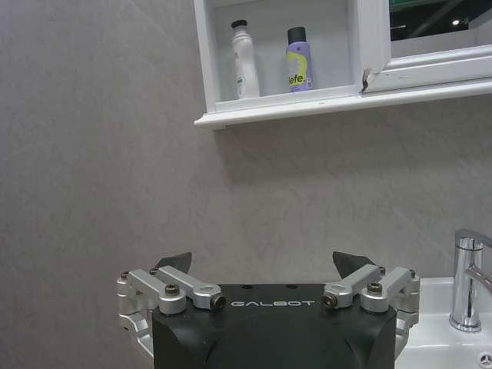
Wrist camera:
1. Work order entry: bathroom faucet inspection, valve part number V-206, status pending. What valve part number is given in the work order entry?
The valve part number is V-206.
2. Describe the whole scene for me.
A black and silver robot gripper is at the bottom of the view, in front of a plain grey wall. Above it is a white wall cabinet with an open shelf holding two bottles and a mirror-like panel beside it. A shiny metal faucet and part of a white sink are at the lower right.
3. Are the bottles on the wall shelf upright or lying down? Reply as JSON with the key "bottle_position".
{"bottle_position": "upright"}
4. how far is the purple bottle at (298,59) from the white bottle at (243,60) in real life
(in cm) Tell me briefly.
Close to 10.2 cm.
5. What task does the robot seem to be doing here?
Possibly reaching for bathroom shelf items
6. What's the actual width across the white bottle at (243,60) in cm? Tell me briefly.
Around 3.8 cm across.
